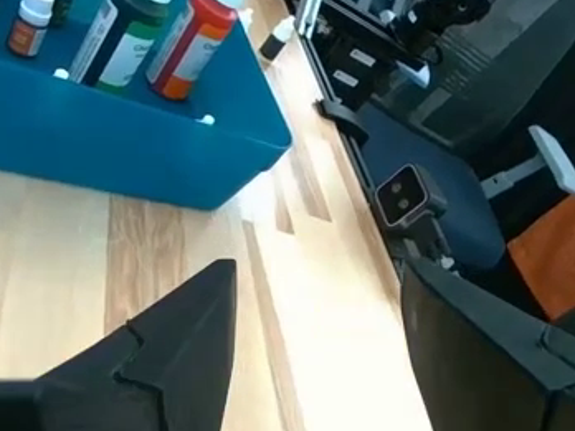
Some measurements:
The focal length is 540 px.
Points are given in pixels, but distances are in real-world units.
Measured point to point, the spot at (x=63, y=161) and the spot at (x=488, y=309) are 24.2 cm apart.
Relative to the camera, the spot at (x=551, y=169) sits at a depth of 167.9 cm.
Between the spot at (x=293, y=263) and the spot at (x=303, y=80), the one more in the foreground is the spot at (x=293, y=263).
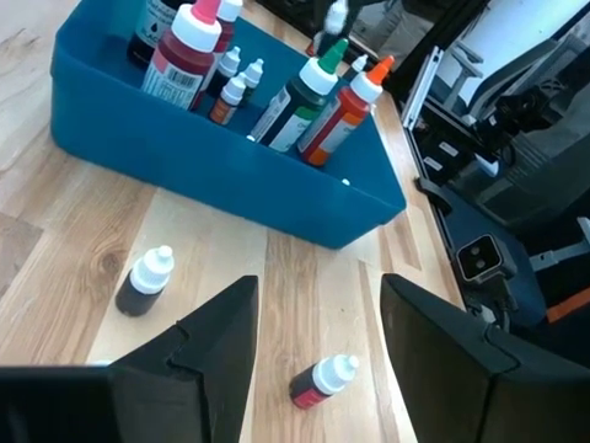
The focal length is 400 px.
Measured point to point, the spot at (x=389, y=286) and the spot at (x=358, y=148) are 31.0 cm apart.
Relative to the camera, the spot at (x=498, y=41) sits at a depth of 346.2 cm.
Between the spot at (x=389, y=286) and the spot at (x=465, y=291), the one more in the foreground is the spot at (x=389, y=286).
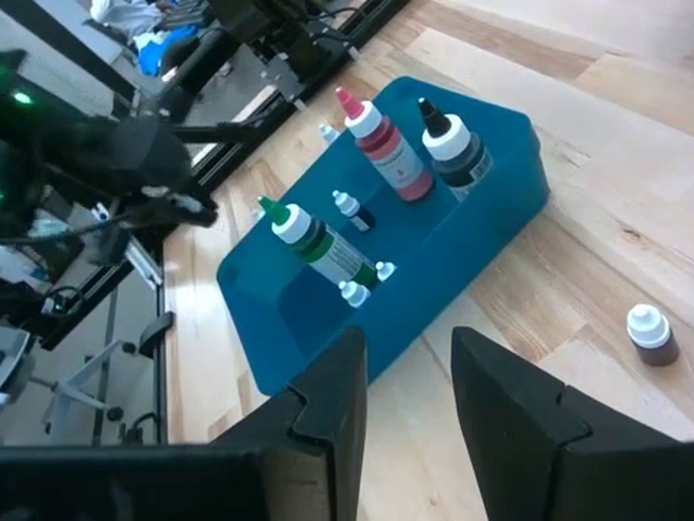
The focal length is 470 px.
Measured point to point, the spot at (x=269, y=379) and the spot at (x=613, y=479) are 30.0 cm apart.
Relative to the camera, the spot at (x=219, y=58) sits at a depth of 107.4 cm.
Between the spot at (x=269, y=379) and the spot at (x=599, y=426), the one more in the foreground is the spot at (x=599, y=426).
